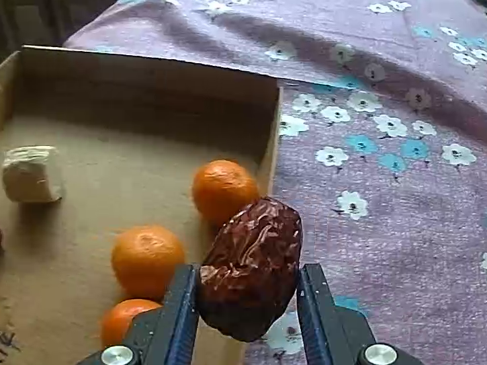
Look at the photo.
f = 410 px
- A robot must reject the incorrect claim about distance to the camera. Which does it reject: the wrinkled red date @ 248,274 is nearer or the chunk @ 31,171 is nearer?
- The chunk is nearer
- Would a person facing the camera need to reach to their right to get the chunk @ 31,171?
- Yes
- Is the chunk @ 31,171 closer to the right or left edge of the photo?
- Left
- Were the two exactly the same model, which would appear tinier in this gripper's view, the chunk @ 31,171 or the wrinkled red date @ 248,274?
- The chunk
